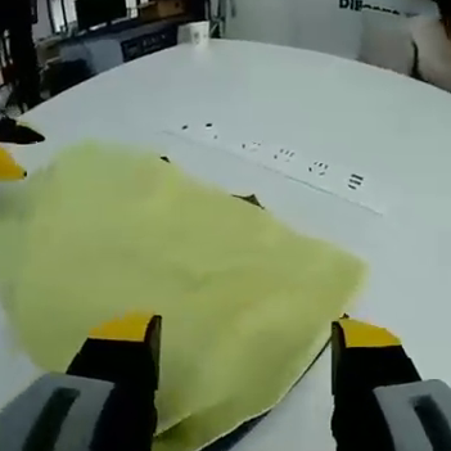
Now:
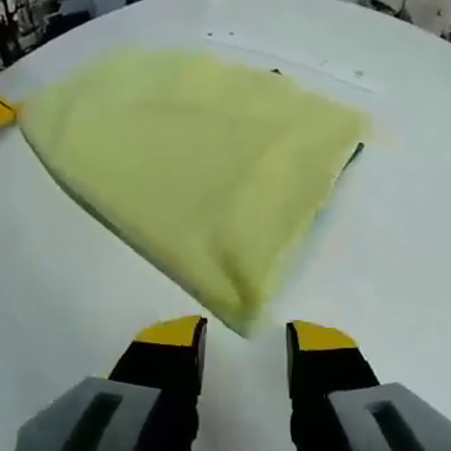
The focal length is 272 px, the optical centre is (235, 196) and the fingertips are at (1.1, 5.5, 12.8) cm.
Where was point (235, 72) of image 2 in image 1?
[207, 199]
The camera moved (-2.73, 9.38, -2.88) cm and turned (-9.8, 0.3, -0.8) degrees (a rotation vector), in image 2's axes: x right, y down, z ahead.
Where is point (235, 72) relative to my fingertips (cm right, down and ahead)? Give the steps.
In image 1: (207, 199)
Lens distortion: too large to triangulate
Depth ≈ 27.3 cm
Right of the camera ≈ 0.0 cm
Down from the camera ≈ -13.4 cm
Offset = (right, down, depth) − fingertips = (0.0, -13.4, 27.3) − (1.1, 5.5, 12.8) = (-1.1, -18.9, 14.5) cm
If I closed now, would that point be between the fingertips? no
